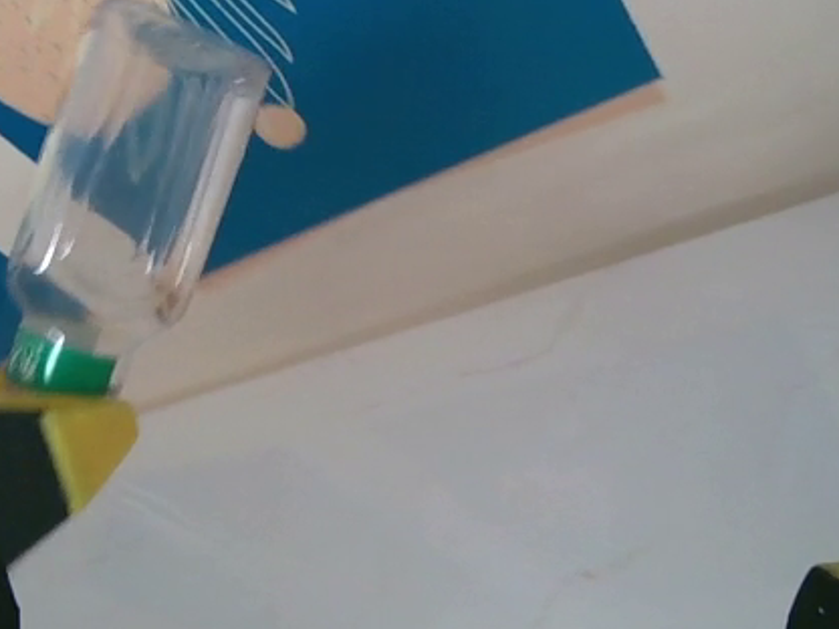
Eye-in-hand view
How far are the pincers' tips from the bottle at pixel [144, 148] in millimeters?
around 206 millimetres

